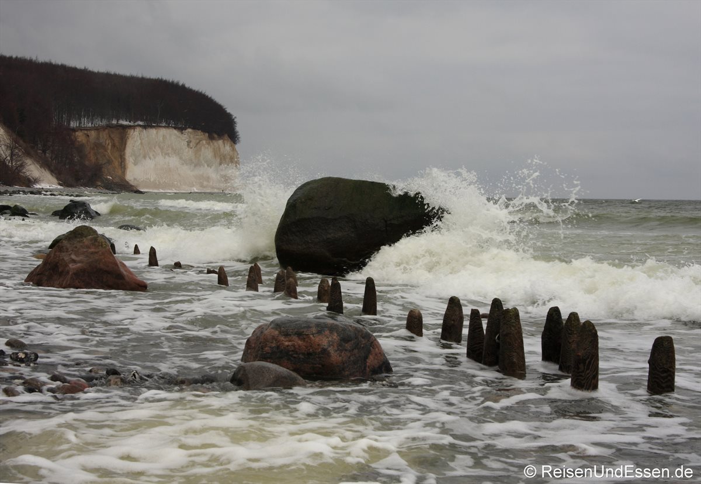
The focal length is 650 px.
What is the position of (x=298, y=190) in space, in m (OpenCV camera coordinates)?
(-1.01, -1.01, 12.85)

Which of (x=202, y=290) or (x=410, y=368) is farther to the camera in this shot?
(x=202, y=290)

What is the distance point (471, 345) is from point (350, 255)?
640cm

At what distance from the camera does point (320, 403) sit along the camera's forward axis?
4.55 meters

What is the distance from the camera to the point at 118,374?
16.3ft

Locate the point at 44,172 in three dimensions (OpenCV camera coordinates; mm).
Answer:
(-29388, -6652, 62938)

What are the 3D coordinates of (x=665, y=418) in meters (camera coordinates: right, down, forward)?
(2.16, 1.21, 4.50)

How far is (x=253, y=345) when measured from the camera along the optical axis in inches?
214

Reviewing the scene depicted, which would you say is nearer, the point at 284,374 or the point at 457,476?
the point at 457,476

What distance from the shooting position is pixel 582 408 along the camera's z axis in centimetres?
469

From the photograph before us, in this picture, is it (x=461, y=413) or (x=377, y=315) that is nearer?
(x=461, y=413)

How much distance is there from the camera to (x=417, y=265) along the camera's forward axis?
1185cm

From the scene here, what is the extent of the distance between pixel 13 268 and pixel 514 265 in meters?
8.66

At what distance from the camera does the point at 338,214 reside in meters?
12.3

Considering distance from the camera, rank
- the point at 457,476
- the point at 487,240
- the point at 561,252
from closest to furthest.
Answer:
the point at 457,476, the point at 487,240, the point at 561,252

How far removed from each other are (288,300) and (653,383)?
4.89 meters

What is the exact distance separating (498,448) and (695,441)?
1273mm

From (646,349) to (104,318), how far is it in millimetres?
5786

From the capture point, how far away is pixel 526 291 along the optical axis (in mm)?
9703

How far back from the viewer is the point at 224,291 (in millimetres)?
9297

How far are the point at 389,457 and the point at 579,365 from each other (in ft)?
6.75

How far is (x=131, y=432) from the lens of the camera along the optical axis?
3.79m

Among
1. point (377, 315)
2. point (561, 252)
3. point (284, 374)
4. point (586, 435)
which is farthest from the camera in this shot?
point (561, 252)
